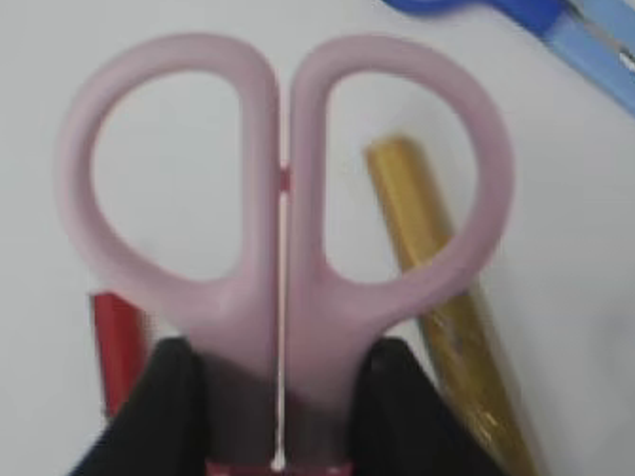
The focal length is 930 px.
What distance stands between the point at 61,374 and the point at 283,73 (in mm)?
110

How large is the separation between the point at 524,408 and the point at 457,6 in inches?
3.84

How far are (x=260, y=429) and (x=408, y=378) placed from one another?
2.1 cm

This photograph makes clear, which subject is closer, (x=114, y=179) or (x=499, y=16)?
(x=499, y=16)

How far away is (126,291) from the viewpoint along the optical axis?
11.2 cm

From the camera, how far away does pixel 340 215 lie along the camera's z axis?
0.242 meters

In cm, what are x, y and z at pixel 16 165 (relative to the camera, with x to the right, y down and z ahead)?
(-9.2, -2.2, 27.9)

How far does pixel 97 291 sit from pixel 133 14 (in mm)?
81

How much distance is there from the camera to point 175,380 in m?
0.104

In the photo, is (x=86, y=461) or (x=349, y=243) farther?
(x=349, y=243)

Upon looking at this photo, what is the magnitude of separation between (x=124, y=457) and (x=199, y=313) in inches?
0.98

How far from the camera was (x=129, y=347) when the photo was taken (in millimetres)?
254

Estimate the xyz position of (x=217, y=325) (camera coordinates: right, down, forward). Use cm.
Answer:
(-1.2, 1.0, 11.0)

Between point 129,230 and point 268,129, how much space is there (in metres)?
0.169

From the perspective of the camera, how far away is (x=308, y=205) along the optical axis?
0.105 meters

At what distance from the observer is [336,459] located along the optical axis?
11.6 cm

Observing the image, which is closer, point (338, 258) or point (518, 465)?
point (518, 465)

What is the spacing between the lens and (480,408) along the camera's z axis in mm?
219

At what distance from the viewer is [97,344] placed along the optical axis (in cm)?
25.9

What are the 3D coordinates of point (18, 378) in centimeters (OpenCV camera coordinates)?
(-8.9, 4.2, 27.9)

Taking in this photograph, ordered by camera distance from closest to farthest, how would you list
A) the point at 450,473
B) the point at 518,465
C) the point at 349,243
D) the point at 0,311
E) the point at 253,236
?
the point at 450,473, the point at 253,236, the point at 518,465, the point at 349,243, the point at 0,311

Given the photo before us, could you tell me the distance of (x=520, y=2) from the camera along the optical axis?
0.710 feet

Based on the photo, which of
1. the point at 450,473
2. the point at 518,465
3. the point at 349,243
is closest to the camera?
the point at 450,473
